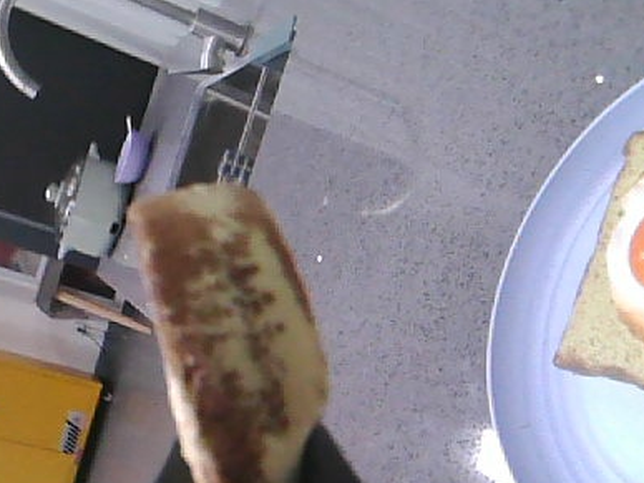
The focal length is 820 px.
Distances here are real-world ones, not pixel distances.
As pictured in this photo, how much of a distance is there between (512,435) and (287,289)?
324 millimetres

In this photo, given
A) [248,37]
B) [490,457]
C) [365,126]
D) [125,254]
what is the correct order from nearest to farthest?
1. [490,457]
2. [365,126]
3. [248,37]
4. [125,254]

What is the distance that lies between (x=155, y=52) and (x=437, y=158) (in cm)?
160.4

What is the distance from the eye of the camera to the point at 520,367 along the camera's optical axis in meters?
0.423

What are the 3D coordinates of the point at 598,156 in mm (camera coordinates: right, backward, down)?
(133, -418, -41)

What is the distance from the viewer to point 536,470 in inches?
15.20

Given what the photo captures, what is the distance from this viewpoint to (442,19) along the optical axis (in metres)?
0.693

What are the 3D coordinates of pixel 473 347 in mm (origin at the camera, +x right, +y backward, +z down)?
(90, -501, 64)

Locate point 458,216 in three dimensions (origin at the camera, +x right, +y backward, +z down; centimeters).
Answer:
(9.2, -56.6, -1.7)

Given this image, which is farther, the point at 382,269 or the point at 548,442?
the point at 382,269

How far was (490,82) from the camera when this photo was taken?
587 millimetres

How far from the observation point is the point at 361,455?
22.71 inches

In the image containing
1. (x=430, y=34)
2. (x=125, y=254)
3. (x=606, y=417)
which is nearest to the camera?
(x=606, y=417)

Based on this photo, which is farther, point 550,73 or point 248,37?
point 248,37

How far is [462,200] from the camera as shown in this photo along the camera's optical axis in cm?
56.9

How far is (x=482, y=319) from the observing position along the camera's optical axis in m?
0.502

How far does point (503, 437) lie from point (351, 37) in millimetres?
571

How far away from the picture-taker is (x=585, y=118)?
1.576ft

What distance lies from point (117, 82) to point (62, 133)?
19.9cm

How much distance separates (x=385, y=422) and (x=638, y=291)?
24.9 centimetres

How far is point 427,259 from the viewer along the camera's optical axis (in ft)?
1.915

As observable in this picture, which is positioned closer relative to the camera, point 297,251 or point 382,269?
point 382,269

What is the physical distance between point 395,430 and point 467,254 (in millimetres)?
125
